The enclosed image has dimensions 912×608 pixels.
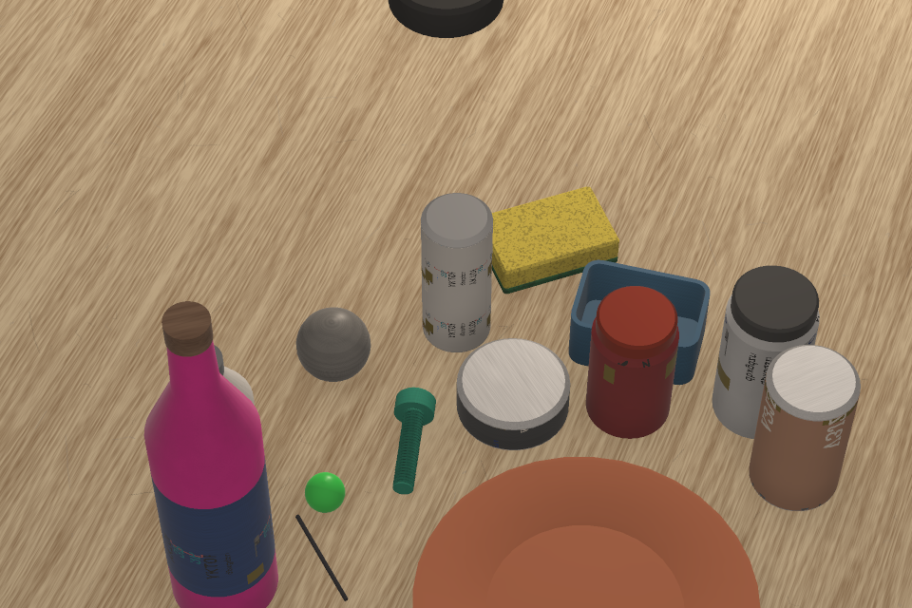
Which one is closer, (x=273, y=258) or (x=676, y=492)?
(x=676, y=492)

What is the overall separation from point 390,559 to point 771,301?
1.081ft

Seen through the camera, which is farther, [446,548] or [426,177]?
[426,177]

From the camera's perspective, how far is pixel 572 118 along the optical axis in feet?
6.15

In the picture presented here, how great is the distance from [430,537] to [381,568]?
0.04 meters

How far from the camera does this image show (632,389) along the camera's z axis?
1.61m

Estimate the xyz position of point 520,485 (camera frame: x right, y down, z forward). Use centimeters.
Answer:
(4.7, 13.3, 162.6)

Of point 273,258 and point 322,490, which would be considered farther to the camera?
point 273,258

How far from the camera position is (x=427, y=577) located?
1576 millimetres

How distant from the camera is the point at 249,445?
1.43 meters

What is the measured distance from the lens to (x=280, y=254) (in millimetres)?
1781

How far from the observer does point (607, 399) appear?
1634mm

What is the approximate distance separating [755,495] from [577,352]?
17.7 centimetres

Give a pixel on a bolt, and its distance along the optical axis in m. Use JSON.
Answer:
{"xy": [412, 420], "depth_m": 1.653}

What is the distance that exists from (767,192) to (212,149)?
460mm

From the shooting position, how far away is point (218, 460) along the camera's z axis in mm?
1419

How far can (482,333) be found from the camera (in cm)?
171.1

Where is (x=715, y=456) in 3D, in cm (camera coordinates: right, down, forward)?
(19.4, 11.4, 166.0)

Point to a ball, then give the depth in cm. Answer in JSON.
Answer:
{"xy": [332, 344], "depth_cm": 166.0}
